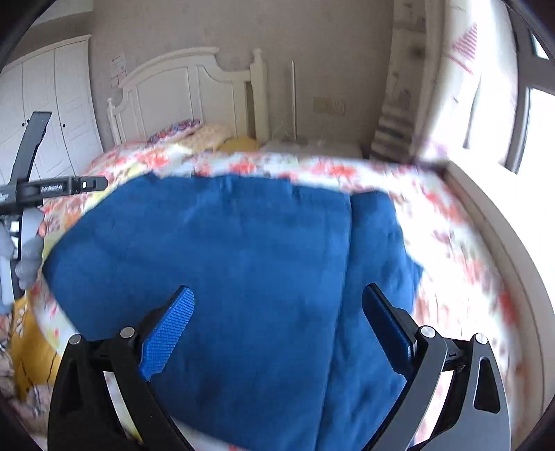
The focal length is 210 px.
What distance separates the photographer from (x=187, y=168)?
0.504 m

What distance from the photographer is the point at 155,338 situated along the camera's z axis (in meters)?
0.065

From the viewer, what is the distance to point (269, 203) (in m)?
0.246

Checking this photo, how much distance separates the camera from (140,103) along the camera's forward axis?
3.882 ft

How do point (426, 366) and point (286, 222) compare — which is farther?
point (286, 222)

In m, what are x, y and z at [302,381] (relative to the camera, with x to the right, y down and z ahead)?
(0.015, 0.097, 0.111)

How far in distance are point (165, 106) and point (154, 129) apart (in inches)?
8.97

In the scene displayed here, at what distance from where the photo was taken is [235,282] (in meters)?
0.165

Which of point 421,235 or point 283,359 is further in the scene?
point 421,235

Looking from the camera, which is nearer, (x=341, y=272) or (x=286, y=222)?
(x=341, y=272)

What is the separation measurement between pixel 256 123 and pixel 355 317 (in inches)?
47.26

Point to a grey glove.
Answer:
[30, 253]

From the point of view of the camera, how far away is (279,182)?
0.280 m

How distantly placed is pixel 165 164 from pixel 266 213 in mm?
481

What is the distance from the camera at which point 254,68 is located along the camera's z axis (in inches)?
35.76

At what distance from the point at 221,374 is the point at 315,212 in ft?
0.594

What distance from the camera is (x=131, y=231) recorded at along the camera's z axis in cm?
22.9

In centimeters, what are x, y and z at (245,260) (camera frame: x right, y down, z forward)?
(-2.8, 2.6, 18.0)
